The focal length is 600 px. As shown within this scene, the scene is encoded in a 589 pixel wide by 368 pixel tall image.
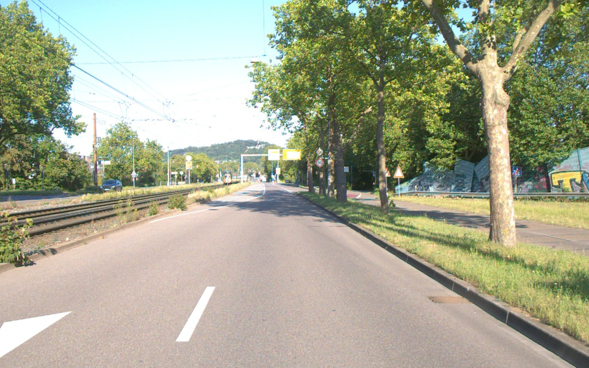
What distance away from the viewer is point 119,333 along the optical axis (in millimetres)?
6058

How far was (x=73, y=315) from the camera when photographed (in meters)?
6.78

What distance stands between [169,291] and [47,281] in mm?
2033

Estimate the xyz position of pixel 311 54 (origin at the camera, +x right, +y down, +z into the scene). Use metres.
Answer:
(0.88, -6.55, 31.84)

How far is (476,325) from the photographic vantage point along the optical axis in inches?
259

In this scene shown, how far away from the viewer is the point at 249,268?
10486 mm

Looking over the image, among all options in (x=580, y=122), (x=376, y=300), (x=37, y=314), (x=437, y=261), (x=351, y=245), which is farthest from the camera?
(x=580, y=122)

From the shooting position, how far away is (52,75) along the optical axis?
196 feet

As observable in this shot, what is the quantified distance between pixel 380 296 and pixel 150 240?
8.42 metres

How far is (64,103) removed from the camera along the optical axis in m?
63.4

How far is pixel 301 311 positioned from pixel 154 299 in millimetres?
1985

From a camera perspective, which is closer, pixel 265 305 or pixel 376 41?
pixel 265 305

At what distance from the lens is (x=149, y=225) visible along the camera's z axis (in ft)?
63.1

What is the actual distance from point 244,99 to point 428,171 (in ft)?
83.4

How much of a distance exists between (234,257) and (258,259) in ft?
1.93

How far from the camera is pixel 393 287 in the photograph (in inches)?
348

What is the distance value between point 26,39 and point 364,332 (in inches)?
2278

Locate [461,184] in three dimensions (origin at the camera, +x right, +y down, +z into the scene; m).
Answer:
(16.84, 0.01, 60.99)

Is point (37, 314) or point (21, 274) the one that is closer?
point (37, 314)

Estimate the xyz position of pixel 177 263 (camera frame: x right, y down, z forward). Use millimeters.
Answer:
(-2142, 1380, 11011)

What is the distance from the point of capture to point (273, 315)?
22.5 feet

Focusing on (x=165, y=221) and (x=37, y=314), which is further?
(x=165, y=221)

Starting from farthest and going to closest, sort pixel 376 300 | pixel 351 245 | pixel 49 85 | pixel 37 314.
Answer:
1. pixel 49 85
2. pixel 351 245
3. pixel 376 300
4. pixel 37 314
